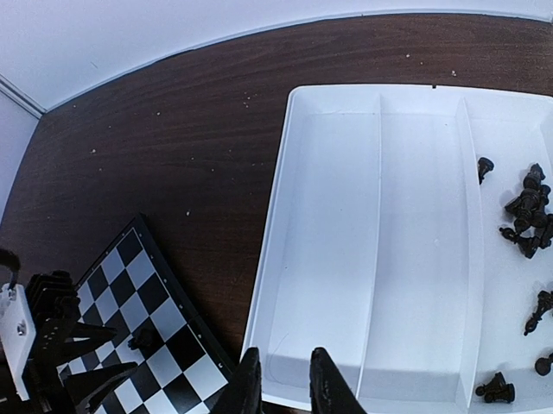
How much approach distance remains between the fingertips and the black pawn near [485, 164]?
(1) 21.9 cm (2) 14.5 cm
2
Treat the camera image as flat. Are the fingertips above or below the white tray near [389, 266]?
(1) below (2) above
1
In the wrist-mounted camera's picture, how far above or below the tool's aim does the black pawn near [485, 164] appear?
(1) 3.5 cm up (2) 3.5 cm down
1
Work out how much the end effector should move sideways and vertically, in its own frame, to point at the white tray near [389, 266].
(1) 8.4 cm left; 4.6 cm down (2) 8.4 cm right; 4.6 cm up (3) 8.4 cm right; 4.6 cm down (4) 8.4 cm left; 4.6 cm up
3
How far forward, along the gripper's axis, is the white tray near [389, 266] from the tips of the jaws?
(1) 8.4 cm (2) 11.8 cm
2
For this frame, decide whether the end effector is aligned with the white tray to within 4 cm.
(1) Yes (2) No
2
